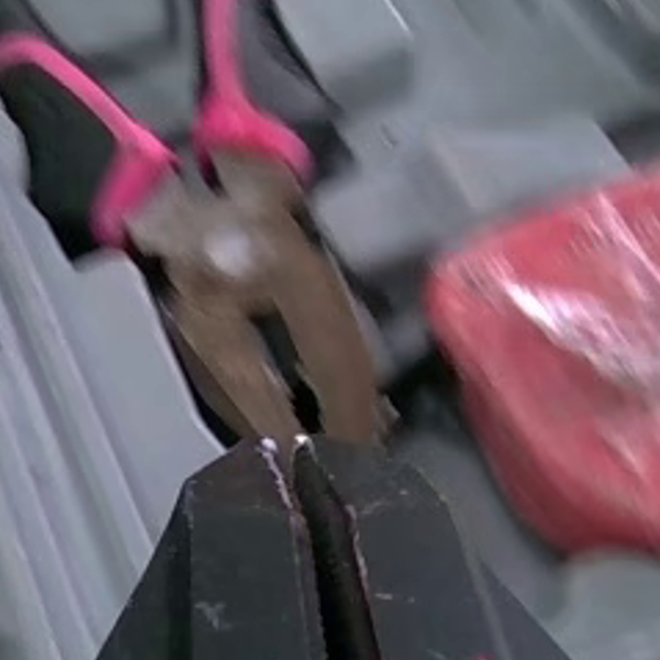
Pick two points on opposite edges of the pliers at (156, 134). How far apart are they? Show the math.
True span ≈ 5.1 cm
Endpoints: (31, 192), (302, 67)
Span in the image = √((302 - 31)² + (192 - 67)²) = 298 px
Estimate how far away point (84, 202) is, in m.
0.172
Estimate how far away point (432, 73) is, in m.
0.188
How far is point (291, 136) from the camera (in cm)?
17.6
